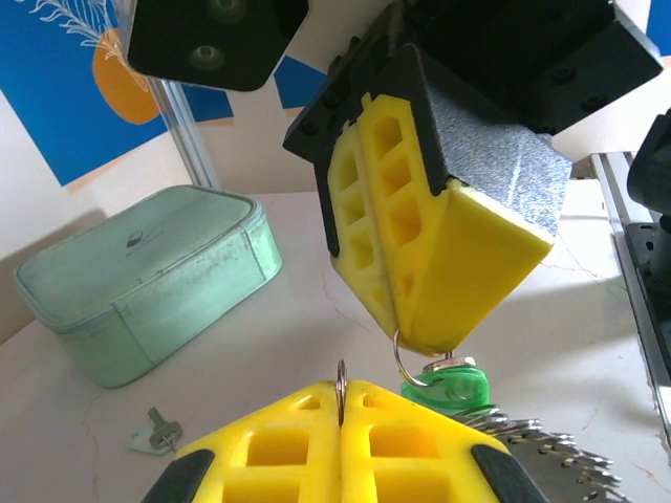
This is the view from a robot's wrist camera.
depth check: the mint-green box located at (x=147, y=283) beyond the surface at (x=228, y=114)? no
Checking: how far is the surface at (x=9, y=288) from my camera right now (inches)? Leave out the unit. 23
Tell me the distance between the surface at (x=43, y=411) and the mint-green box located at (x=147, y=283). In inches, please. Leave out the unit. 7
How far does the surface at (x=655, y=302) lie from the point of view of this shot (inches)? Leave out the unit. 14
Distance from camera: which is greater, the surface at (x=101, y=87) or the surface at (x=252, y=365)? surface at (x=101, y=87)
